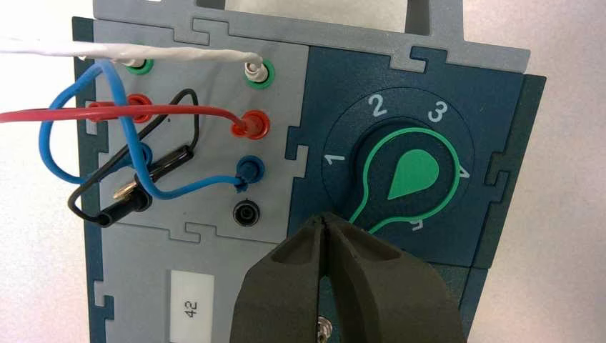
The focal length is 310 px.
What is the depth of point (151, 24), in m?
0.138
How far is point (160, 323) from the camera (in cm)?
17.9
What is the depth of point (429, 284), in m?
0.074
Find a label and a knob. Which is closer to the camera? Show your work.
Label: pixel (191, 308), depth: about 17.6 cm
Knob: pixel (407, 176), depth: about 13.1 cm
Compare the depths: 13.1 < 17.6
Closer to the camera: knob
